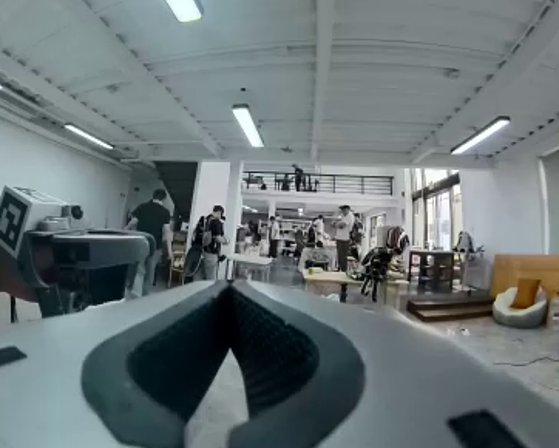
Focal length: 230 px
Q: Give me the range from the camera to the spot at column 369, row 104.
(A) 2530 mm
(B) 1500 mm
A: A
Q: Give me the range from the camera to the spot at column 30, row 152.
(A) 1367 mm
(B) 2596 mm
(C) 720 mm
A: B
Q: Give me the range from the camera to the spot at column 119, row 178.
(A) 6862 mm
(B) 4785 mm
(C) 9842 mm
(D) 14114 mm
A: B
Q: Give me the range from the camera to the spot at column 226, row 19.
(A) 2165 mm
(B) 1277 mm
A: B
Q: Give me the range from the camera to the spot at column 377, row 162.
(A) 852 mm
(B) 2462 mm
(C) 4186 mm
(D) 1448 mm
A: C
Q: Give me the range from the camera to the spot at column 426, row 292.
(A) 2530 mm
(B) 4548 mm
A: B
